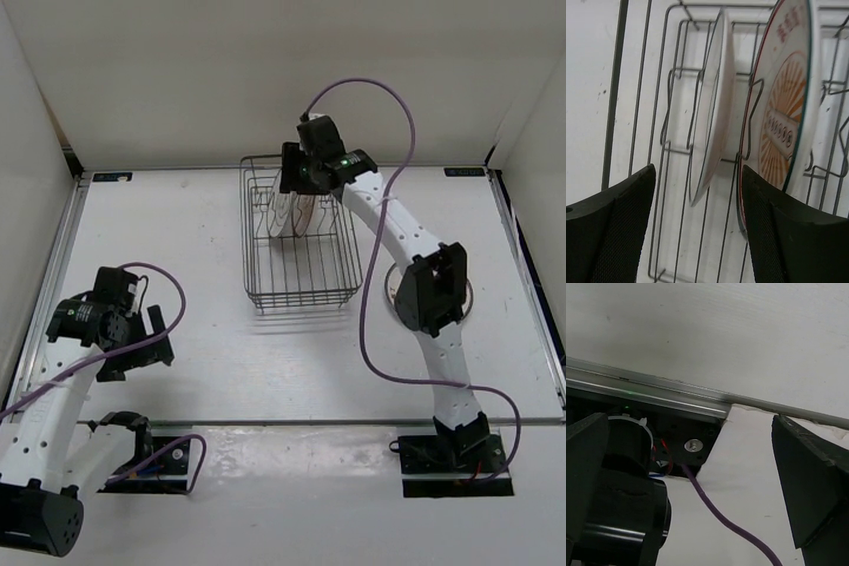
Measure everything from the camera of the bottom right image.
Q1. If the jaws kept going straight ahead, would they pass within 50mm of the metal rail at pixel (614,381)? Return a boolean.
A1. False

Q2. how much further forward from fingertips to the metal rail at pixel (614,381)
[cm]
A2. 10.2

